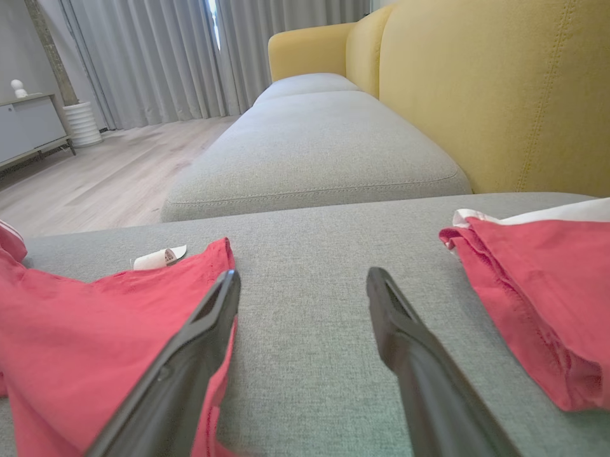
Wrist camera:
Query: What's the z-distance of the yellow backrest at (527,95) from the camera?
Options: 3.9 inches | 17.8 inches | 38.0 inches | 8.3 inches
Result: 17.8 inches
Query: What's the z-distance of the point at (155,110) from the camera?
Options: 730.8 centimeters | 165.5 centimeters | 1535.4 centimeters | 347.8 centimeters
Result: 347.8 centimeters
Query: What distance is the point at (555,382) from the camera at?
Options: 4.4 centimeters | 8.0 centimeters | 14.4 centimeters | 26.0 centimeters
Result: 14.4 centimeters
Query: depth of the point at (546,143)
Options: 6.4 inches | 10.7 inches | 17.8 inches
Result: 17.8 inches
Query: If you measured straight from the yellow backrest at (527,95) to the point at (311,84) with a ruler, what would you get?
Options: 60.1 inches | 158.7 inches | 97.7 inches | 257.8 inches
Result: 60.1 inches
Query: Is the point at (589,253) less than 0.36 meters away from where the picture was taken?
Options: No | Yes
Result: Yes
